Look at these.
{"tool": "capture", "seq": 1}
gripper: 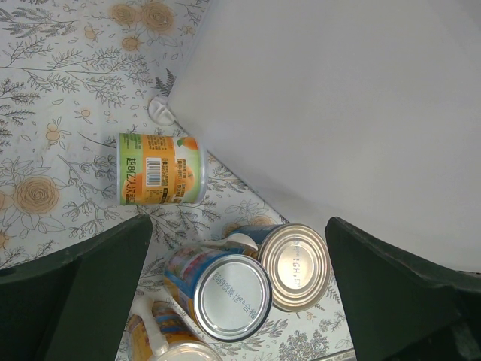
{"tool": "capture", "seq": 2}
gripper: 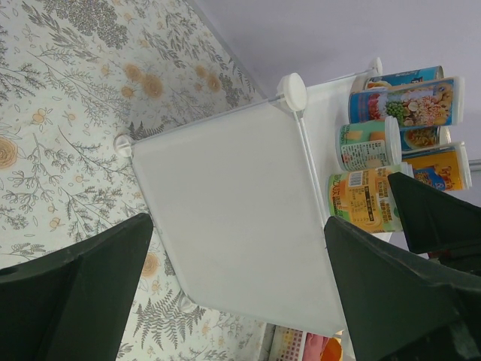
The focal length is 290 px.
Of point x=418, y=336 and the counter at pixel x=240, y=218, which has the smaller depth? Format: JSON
{"estimate": "point x=418, y=336"}
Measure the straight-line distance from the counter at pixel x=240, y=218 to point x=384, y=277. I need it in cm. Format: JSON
{"estimate_cm": 29.7}
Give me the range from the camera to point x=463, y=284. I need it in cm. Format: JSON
{"estimate_cm": 6.5}
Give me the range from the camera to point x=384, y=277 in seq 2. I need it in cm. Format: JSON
{"estimate_cm": 8.7}
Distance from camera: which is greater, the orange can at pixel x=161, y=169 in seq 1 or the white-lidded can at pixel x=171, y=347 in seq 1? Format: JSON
{"estimate": "orange can"}
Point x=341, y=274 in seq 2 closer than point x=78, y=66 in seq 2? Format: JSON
{"estimate": true}
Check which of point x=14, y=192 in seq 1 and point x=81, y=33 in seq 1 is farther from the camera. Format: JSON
{"estimate": "point x=81, y=33 in seq 1"}
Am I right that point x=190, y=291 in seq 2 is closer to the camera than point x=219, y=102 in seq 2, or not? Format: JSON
{"estimate": true}
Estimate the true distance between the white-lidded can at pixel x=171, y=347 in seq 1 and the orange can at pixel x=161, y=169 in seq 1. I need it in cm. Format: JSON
{"estimate_cm": 15.3}
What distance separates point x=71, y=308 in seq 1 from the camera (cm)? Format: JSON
{"estimate_cm": 8.5}
